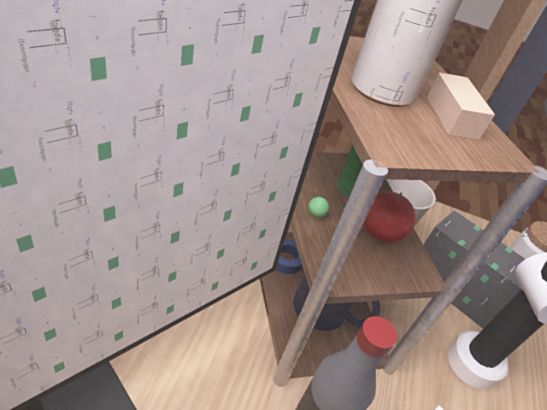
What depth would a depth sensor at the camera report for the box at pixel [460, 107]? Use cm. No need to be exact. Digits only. 38
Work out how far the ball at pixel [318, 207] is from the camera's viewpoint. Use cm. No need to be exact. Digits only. 52
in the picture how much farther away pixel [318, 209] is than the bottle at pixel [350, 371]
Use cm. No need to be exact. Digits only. 12
